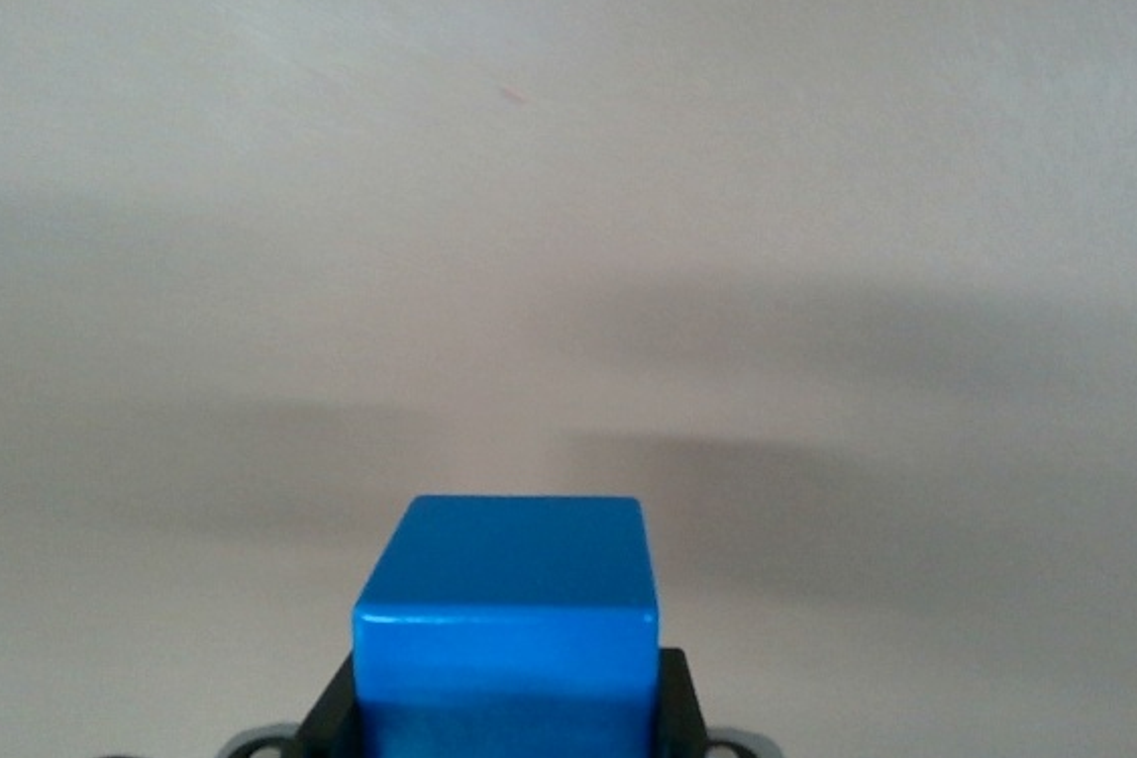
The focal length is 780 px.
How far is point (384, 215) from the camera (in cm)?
26.1
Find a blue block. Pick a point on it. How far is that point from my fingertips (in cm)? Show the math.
Where the fingertips would meet: pixel (523, 690), depth ≈ 16.4 cm
Blue block: pixel (509, 609), depth ≈ 12.4 cm
Ahead = object depth − fingertip depth = 12.4 − 16.4 = -4.0 cm
Right of the fingertips ≈ 0.1 cm
Down from the fingertips ≈ -2.7 cm
Straight-line distance = √(ahead² + right² + down²) = √((-4.0)² + 0.1² + (-2.7)²) = 4.8 cm
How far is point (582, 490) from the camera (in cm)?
29.0
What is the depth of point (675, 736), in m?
0.122
